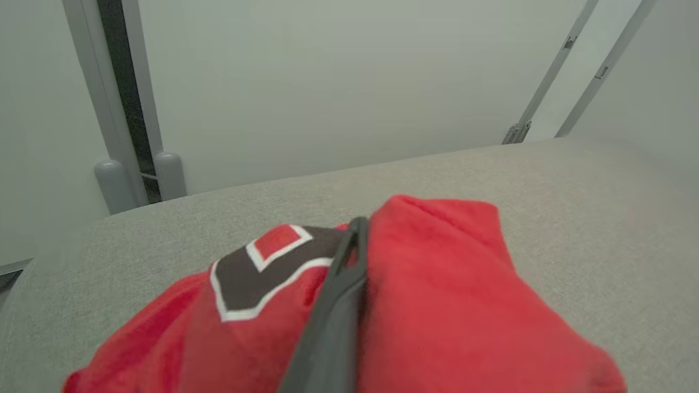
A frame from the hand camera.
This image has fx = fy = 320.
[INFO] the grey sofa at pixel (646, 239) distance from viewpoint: 37.7 cm.
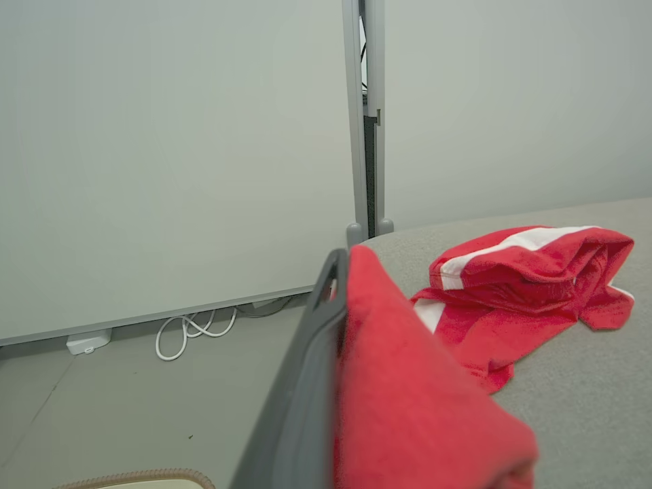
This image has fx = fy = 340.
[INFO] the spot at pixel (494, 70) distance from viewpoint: 65.5 cm.
